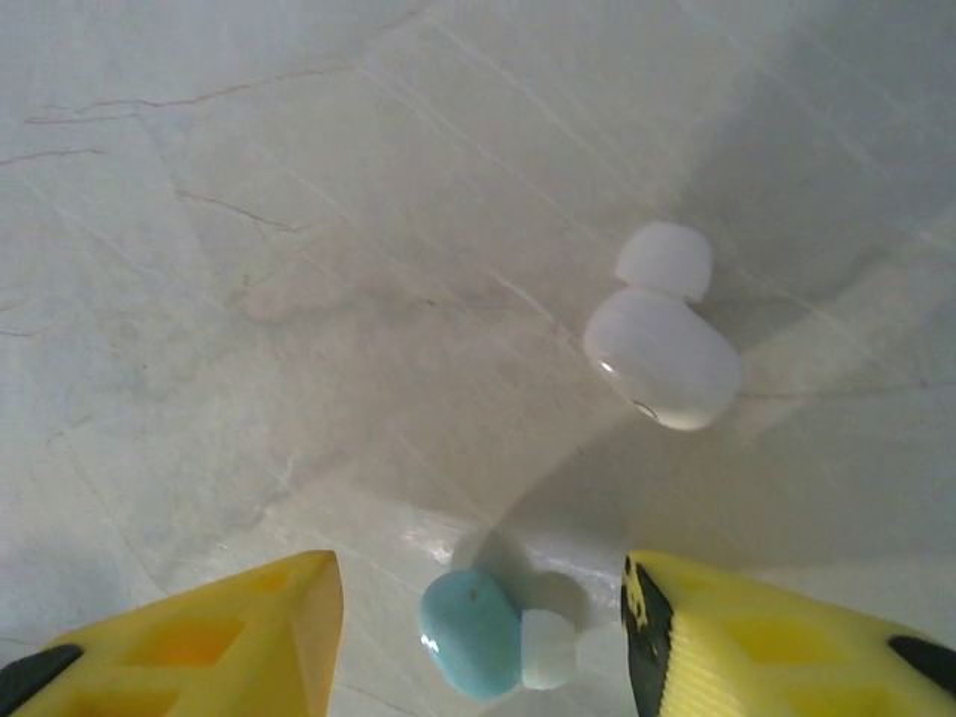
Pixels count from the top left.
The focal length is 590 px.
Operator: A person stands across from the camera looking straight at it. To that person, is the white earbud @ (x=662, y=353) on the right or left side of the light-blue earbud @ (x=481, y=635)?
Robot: left
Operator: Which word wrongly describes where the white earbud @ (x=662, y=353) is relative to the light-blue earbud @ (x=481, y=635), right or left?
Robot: left
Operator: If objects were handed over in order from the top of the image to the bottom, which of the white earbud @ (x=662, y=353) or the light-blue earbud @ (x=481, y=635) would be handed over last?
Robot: the light-blue earbud
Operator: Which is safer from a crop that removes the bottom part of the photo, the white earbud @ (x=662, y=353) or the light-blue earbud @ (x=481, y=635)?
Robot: the white earbud
